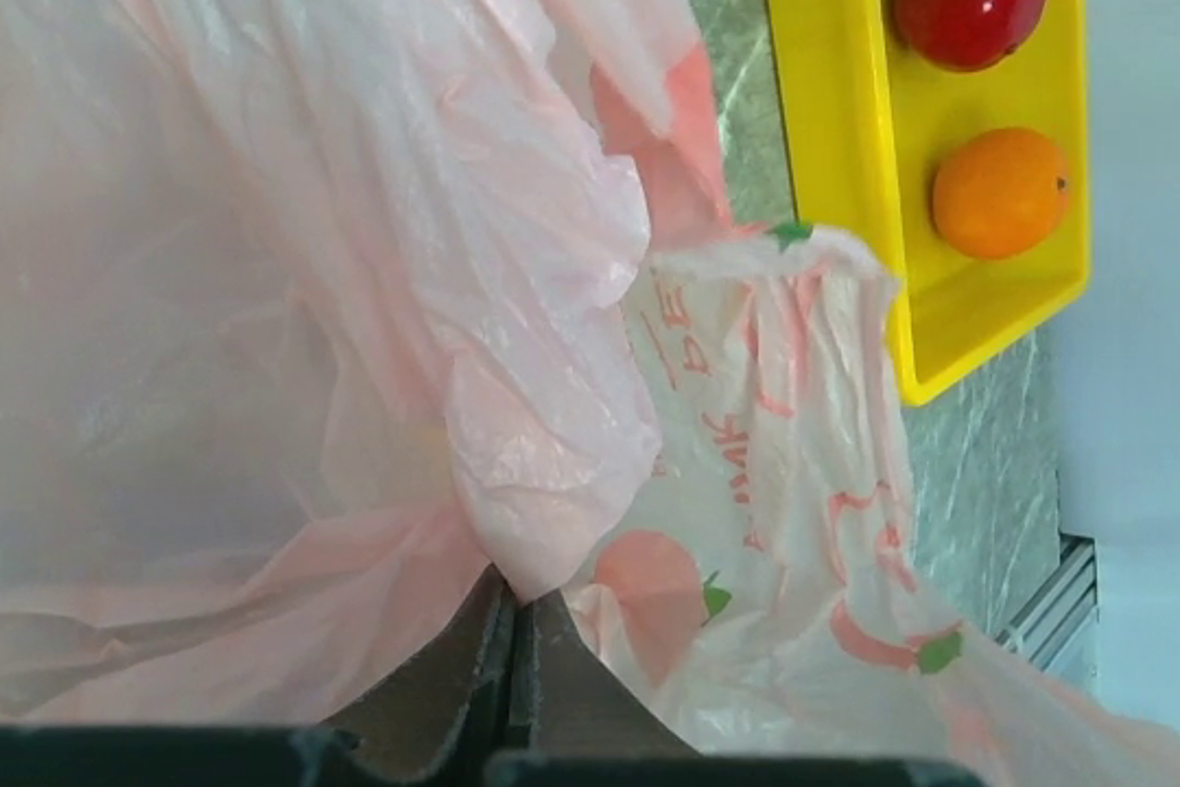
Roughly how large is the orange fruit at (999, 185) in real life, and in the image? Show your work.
Real size ≈ 7.3 cm
Opposite edges: (993, 132), (1008, 255)
Apparent size = √((1008 − 993)² + (255 − 132)²) = 124 px
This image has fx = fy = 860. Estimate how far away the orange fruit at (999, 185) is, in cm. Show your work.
Depth = focal length × real size ÷ apparent size = 860 × 7.3 ÷ 124 = 50.6 cm
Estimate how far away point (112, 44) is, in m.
0.234
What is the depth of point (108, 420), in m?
0.245
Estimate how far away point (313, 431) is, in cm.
25.6
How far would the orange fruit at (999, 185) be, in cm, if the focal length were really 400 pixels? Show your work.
Depth = focal length × real size ÷ apparent size = 400 × 7.3 ÷ 124 = 23.5 cm
